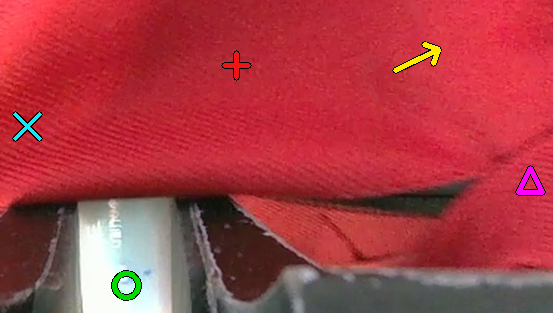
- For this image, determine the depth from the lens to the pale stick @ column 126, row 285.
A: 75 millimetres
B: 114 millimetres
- B
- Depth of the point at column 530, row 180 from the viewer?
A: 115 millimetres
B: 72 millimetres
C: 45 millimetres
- A
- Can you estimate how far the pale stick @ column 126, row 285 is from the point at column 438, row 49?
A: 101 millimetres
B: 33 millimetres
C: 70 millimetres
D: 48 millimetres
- C
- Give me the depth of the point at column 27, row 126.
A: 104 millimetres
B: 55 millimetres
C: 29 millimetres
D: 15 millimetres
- A
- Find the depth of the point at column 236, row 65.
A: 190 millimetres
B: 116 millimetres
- B
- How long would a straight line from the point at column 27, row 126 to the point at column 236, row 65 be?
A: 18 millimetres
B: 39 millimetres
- B
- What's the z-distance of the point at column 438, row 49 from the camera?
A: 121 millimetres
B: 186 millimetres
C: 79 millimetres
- A
